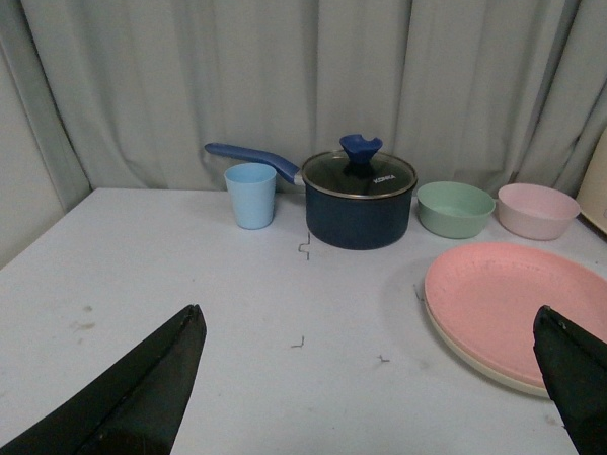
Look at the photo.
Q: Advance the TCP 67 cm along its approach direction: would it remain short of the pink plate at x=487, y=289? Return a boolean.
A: false
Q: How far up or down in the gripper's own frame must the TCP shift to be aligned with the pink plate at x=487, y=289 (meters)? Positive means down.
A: 0.250
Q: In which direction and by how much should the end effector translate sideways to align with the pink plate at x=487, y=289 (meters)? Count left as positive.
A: -0.194
